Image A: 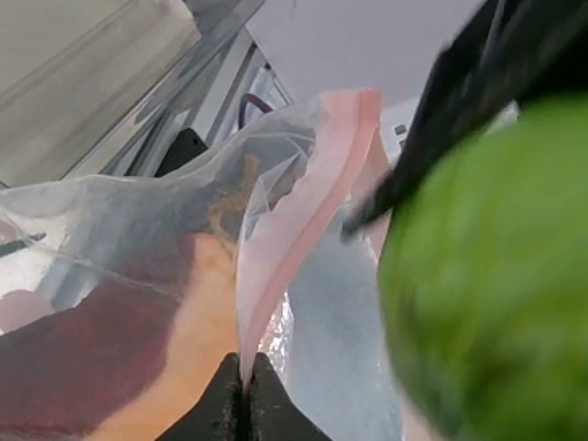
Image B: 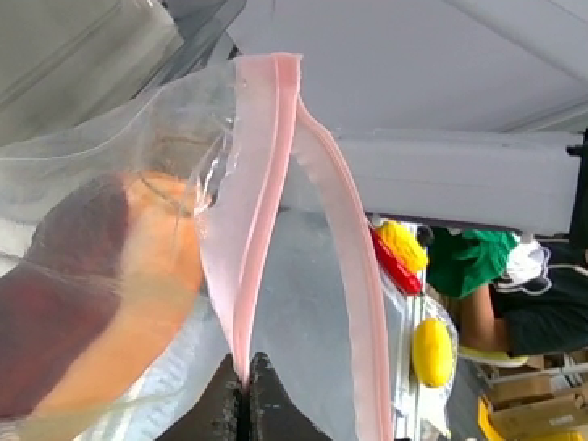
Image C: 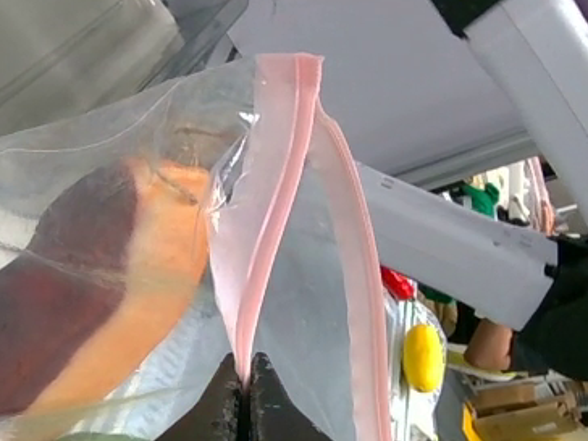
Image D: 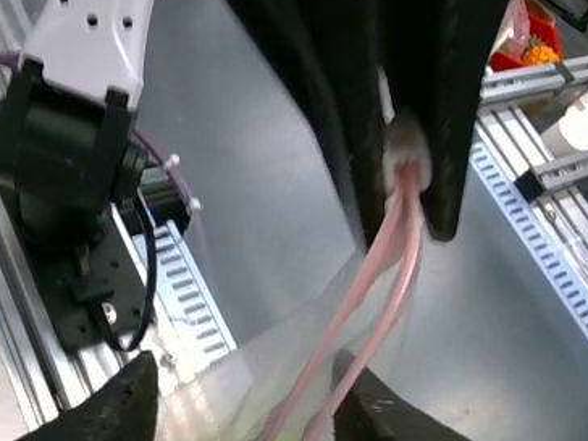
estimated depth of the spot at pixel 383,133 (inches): 4.4
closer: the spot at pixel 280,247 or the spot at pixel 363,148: spot at pixel 363,148
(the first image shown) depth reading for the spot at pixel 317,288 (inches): 28.8
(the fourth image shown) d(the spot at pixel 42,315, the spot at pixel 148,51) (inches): 11.2
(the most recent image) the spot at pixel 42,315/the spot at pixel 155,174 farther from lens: spot at pixel 155,174
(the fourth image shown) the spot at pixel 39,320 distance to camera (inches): 16.6
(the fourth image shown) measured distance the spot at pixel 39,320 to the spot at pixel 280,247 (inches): 8.1
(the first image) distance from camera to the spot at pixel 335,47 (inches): 29.8
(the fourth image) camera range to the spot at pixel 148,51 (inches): 23.6
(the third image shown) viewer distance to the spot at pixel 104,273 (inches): 10.6
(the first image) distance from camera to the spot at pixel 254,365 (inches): 5.2
